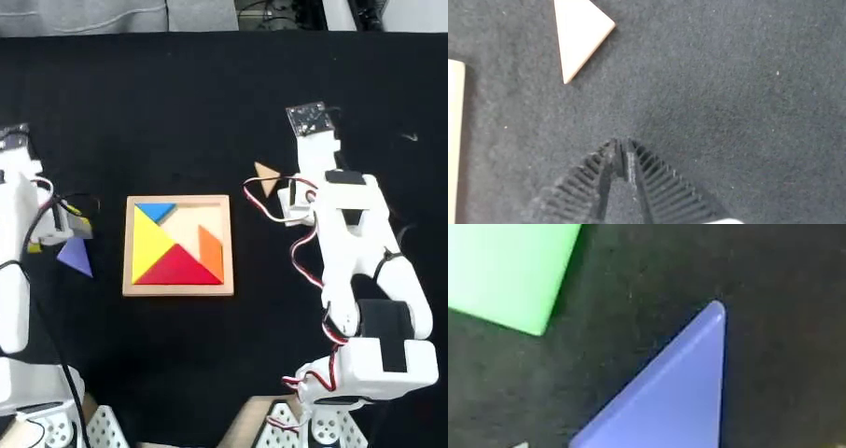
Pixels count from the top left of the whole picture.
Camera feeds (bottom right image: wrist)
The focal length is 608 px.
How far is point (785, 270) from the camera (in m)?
0.129
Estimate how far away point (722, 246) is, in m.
0.127
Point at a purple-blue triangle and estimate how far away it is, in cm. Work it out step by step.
Position in the image: (664, 436)
Opposite edges: (586, 425), (719, 432)
Apparent size = √((719 - 586)² + (432 - 425)²) = 133 px
True size ≈ 3.0 cm
Distance from the camera = focal length · true size / apparent size = 608 · 3.0 / 133 = 13.7 cm
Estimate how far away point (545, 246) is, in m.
0.118
